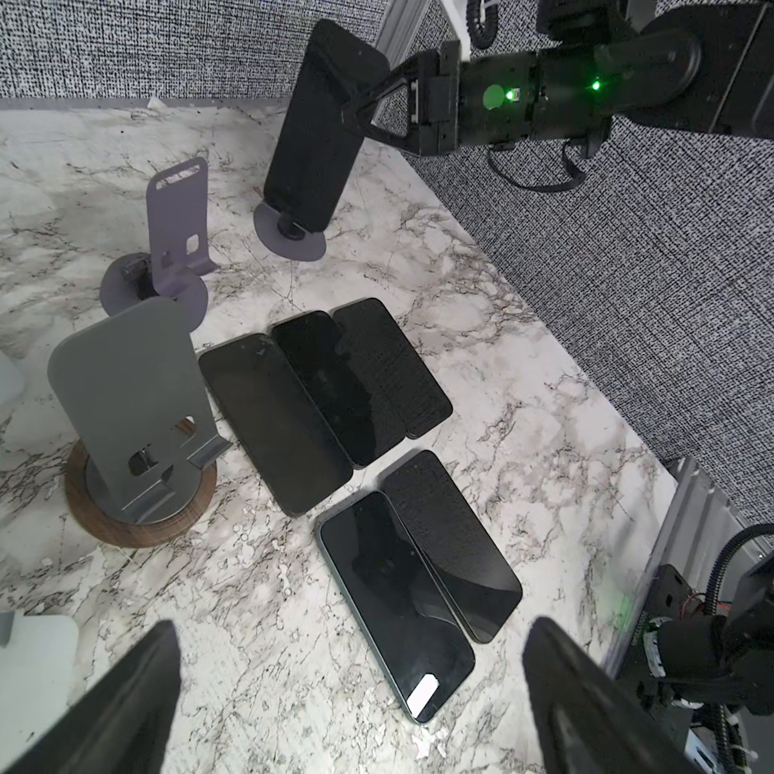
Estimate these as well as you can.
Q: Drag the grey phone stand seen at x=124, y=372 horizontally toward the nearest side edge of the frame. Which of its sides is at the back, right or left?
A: right
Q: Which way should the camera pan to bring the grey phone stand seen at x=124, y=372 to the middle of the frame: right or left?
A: left
